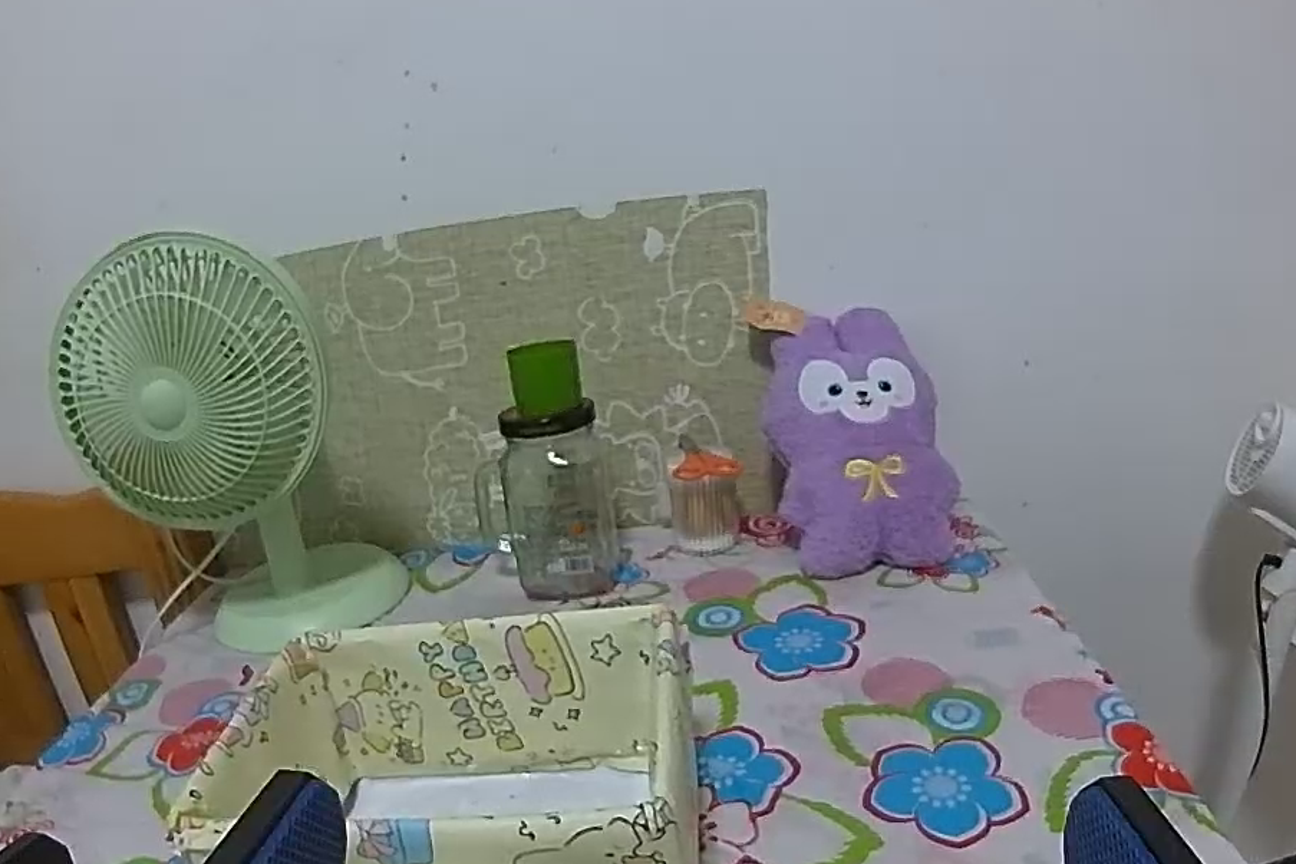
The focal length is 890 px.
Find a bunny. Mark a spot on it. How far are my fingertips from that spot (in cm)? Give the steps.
Where the fingertips would meet: pixel (709, 776), depth ≈ 12.9 cm
Bunny: pixel (871, 490), depth ≈ 63.2 cm
Forward = object depth - fingertip depth = 63.2 - 12.9 = 50.3 cm
Right of the fingertips ≈ 12.2 cm
Down from the fingertips ≈ -6.7 cm
Straight-line distance = sqrt(forward^2 + right^2 + down^2) = sqrt(50.3^2 + 12.2^2 + (-6.7)^2) = 52.2 cm
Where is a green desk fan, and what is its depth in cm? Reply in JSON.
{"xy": [187, 360], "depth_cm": 49.7}
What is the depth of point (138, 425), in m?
0.501
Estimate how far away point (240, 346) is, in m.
0.506
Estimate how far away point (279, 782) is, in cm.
10.0
